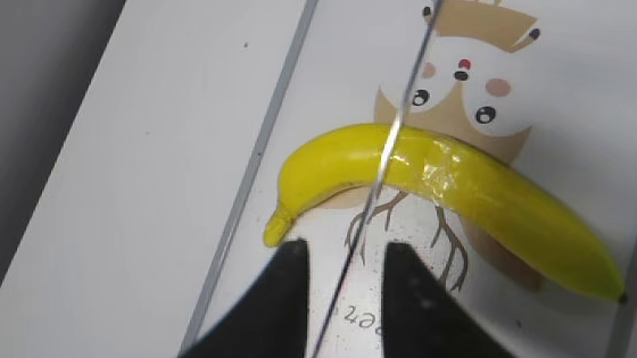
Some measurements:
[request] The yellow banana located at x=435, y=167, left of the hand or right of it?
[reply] right
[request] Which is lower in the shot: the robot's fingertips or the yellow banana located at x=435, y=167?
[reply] the robot's fingertips
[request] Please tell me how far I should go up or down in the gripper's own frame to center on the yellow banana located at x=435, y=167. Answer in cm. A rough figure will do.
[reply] down: 4 centimeters
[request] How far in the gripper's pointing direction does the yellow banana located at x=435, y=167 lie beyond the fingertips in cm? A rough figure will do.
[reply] 16 centimeters
